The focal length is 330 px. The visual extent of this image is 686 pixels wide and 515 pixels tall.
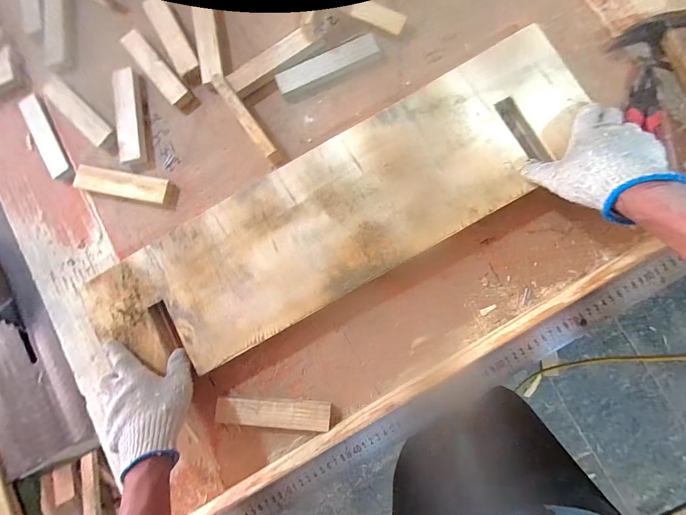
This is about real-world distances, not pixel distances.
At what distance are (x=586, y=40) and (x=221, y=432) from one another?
764 mm

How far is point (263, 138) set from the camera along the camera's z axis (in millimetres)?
471

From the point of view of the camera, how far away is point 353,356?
1.504 feet

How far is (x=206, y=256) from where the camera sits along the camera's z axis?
0.45 meters

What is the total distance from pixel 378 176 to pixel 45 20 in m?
0.64

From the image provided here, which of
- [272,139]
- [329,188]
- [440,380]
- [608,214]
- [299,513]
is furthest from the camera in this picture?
[299,513]

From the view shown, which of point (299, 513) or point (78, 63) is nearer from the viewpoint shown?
point (78, 63)

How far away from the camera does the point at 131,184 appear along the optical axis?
49.8 centimetres

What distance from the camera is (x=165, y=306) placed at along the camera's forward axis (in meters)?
0.46

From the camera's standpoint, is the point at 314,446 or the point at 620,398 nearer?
the point at 620,398

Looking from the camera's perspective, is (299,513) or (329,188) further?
(299,513)

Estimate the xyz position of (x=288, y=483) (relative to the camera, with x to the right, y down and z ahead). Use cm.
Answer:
(-6.7, 27.8, 40.1)

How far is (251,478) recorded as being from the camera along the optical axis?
0.44 metres

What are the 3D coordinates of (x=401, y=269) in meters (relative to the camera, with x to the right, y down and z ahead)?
(0.082, 0.017, 0.454)

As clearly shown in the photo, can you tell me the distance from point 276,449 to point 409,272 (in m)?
0.31

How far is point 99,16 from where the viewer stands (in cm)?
55.1

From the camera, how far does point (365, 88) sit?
497 mm

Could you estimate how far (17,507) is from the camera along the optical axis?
0.50 metres

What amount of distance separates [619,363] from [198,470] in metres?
0.56

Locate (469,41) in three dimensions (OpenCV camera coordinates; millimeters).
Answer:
(187, -319, 482)

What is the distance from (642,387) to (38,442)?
816 mm

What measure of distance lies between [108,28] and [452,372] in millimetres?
762

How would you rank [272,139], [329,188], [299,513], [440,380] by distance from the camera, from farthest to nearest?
[299,513] → [272,139] → [329,188] → [440,380]
